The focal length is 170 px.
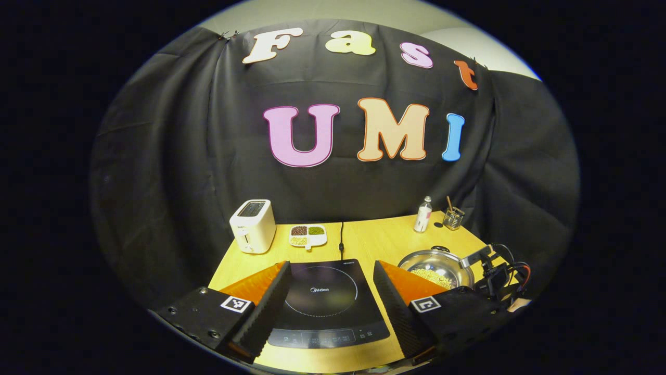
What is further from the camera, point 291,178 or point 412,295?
point 291,178

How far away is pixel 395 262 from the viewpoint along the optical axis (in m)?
0.500

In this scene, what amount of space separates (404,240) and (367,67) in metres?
0.837

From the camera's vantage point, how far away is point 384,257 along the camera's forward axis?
530mm

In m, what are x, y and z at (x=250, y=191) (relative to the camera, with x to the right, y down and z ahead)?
(-0.377, 0.001, 0.687)

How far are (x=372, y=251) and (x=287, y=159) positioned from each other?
52.8 cm

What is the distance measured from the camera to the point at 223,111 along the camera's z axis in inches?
21.36

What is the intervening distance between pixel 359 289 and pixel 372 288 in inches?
2.43

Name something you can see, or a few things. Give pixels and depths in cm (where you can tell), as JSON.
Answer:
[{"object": "white box-shaped toaster", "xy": [253, 226], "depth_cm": 49.5}, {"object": "black booth wall", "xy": [171, 172]}]

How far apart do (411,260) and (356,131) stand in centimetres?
56.2

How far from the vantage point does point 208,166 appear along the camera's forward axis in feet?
2.016

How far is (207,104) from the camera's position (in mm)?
503

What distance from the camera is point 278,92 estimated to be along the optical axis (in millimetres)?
535

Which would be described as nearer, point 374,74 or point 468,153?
point 374,74

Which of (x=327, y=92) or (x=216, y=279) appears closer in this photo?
(x=216, y=279)

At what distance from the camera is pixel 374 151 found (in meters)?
0.641

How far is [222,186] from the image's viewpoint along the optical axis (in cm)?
65.3

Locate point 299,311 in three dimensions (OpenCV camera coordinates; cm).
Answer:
(-7.9, 31.8, 28.7)
